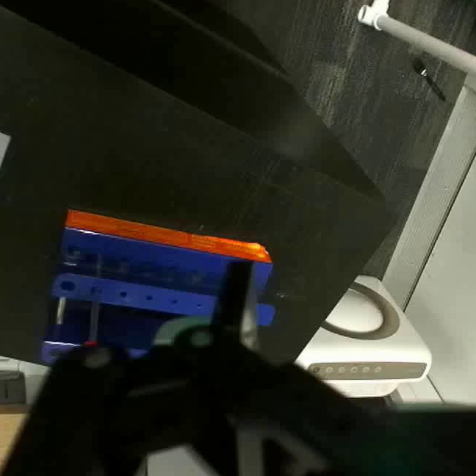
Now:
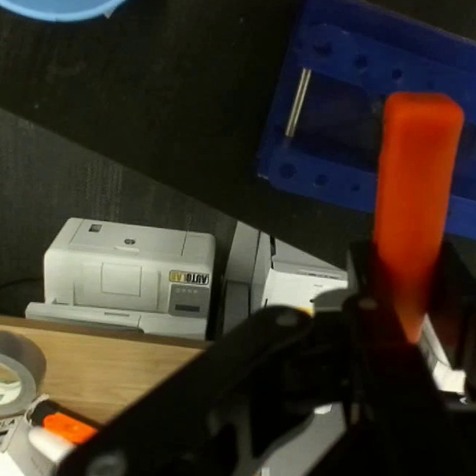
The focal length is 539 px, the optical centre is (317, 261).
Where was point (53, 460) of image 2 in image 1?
out of view
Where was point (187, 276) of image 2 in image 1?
hidden
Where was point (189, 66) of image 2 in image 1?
[12, 300]
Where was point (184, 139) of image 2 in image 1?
[14, 340]
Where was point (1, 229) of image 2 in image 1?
out of view
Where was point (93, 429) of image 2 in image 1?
out of view
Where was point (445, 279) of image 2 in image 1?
on the gripper
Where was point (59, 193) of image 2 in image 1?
out of view
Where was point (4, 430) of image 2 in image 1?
out of view
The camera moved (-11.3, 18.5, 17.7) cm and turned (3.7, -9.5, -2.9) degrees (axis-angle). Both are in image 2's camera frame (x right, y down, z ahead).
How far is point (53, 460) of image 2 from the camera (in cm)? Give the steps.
Same point in image 1: out of view, so can't triangulate
Estimated depth ≈ 90.5 cm
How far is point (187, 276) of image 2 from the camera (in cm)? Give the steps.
Same point in image 1: hidden, so can't triangulate
Estimated depth ≈ 130.4 cm
